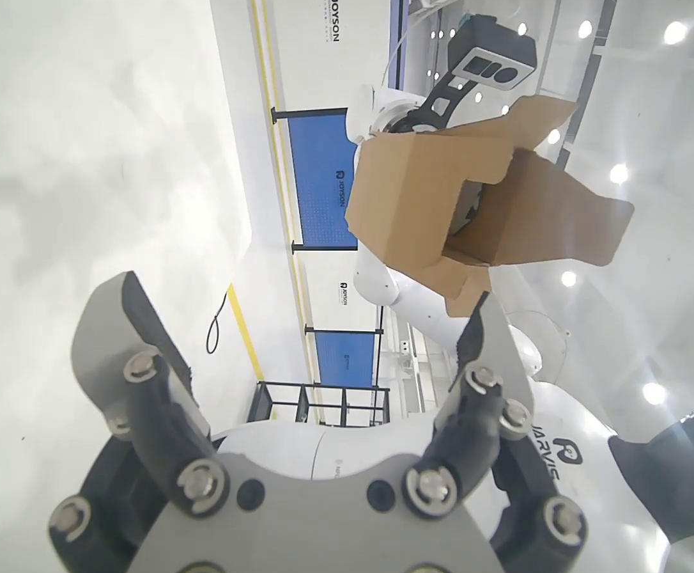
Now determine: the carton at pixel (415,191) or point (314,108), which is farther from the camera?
point (314,108)
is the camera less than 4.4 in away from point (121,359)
Yes
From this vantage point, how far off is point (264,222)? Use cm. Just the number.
267.1
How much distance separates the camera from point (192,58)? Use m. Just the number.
0.421
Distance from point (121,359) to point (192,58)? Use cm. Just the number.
53.3
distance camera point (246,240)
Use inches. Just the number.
27.9
